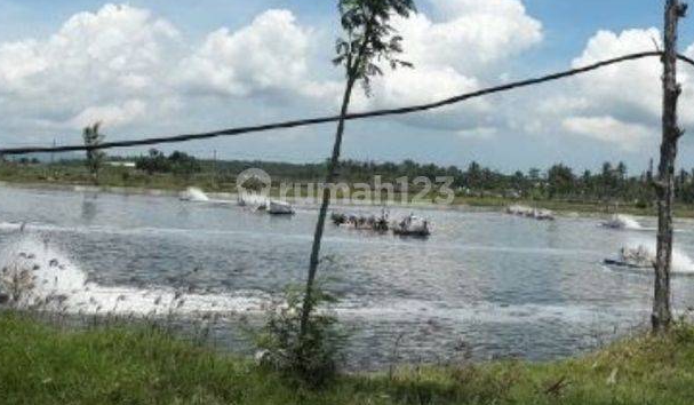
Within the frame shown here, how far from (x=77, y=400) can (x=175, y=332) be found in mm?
3816

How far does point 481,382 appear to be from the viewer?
1184 cm

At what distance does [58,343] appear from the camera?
9841mm

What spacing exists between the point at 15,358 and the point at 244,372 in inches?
83.0

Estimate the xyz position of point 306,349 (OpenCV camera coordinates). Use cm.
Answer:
(-40, 147, 1010)

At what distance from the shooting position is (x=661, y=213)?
14933 millimetres

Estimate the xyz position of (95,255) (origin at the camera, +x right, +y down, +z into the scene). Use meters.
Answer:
(-14.31, 3.03, 57.52)

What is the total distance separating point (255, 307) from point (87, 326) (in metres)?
25.0

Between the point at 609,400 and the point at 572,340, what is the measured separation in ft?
79.7

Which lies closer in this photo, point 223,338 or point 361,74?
point 361,74

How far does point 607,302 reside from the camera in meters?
50.9

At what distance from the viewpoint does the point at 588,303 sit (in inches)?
1953

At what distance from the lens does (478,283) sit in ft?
188

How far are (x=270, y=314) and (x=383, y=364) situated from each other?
14.7 metres

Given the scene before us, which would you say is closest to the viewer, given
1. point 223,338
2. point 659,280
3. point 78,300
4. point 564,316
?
point 659,280

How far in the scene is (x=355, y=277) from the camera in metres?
55.3

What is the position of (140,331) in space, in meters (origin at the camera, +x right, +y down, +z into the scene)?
(-2.28, 1.42, 11.16)

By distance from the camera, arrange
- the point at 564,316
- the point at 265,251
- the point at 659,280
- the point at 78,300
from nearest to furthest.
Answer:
the point at 659,280 → the point at 78,300 → the point at 564,316 → the point at 265,251

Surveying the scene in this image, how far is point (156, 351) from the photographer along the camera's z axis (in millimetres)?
9969

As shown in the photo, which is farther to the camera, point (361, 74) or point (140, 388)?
point (361, 74)

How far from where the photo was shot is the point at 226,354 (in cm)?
1190

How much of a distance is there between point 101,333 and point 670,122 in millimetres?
8675

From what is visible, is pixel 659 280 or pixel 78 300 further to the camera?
pixel 78 300
